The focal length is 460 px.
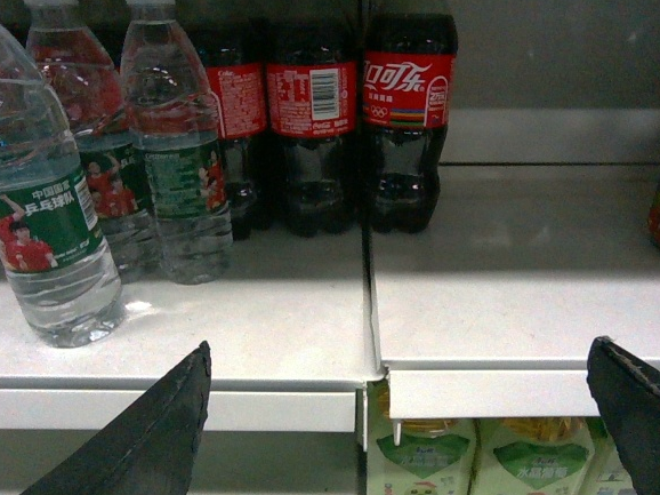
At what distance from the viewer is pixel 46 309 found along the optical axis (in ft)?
0.982

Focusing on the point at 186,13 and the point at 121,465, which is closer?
the point at 121,465

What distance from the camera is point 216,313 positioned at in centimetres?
35.4

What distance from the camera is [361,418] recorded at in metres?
0.297

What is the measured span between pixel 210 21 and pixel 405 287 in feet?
0.857

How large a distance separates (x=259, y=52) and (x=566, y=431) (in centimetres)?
41.7

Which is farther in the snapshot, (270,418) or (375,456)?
(375,456)

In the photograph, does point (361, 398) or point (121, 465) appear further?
point (361, 398)

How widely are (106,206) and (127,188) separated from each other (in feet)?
0.067

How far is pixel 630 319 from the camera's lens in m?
0.317

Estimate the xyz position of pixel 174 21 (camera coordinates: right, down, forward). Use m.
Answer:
(-0.107, -0.156, 0.323)

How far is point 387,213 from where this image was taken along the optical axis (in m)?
0.430

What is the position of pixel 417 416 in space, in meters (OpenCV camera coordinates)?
(0.055, 0.106, 0.283)

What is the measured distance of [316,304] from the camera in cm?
36.2

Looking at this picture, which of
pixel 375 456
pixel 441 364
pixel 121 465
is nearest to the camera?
pixel 121 465

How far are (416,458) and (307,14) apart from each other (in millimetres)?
389

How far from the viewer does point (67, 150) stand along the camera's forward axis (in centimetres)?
28.3

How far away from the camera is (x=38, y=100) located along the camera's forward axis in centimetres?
26.6

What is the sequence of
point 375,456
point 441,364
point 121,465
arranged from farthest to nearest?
point 375,456, point 441,364, point 121,465

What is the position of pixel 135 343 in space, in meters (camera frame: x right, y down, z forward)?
(-0.136, 0.067, 0.325)

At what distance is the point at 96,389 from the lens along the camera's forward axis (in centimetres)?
29.9

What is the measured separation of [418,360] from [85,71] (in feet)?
0.972

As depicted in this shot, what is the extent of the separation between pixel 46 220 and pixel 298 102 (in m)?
0.204
